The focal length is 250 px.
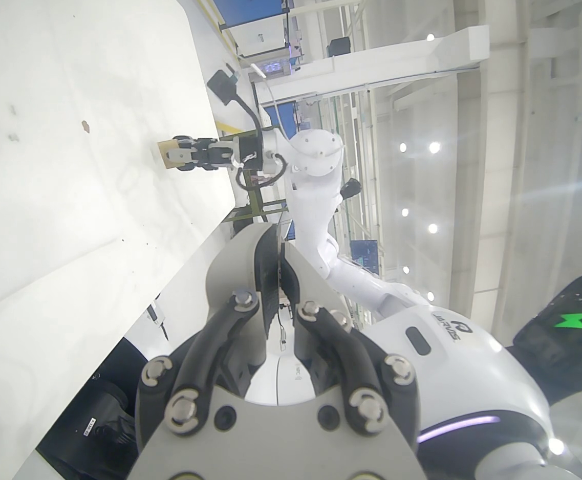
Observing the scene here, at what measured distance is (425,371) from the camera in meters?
0.369

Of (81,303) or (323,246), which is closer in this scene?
(81,303)

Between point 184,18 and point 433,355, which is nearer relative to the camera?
point 433,355

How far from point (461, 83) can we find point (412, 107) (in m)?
0.976

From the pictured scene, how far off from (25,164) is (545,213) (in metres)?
4.478

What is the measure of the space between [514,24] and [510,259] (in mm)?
3069

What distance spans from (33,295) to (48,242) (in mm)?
50

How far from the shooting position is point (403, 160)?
4.907 metres

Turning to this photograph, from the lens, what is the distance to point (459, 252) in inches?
163.53

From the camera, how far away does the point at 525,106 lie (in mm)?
2888

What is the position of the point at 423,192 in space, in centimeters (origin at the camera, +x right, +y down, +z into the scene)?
(249.6, -89.5, 463.0)

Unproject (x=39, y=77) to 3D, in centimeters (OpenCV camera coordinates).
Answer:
(-25.3, -16.4, 21.8)

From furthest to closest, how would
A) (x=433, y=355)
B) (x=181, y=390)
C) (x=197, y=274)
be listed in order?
(x=197, y=274)
(x=433, y=355)
(x=181, y=390)

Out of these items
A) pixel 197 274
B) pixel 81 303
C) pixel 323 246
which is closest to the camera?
pixel 81 303

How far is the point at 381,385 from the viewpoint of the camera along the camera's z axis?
68 mm

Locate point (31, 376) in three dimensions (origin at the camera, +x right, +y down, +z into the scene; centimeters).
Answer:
(-21.1, 11.1, 17.4)

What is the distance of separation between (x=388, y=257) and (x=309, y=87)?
378.3 centimetres

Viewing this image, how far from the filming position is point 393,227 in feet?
17.667

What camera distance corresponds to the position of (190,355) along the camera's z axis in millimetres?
73

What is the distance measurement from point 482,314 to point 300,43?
5.876 meters

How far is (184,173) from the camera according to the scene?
0.523 meters

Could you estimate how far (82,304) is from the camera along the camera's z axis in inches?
9.33

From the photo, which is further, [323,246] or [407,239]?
[407,239]
